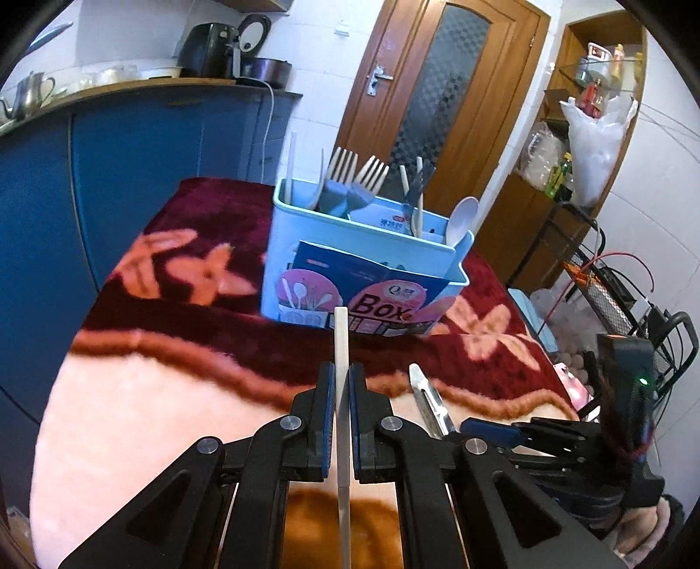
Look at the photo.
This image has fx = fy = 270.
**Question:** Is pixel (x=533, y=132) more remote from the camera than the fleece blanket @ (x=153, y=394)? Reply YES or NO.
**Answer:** YES.

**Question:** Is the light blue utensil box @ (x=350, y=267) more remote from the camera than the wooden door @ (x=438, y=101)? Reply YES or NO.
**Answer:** NO.

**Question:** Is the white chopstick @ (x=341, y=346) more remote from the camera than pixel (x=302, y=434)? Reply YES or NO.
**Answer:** YES.

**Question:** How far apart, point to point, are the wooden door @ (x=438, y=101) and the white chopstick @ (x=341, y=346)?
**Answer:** 146.7 centimetres.

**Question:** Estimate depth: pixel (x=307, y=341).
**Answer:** 22.9 centimetres.

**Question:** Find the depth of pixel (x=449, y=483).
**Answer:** 6.5 centimetres.

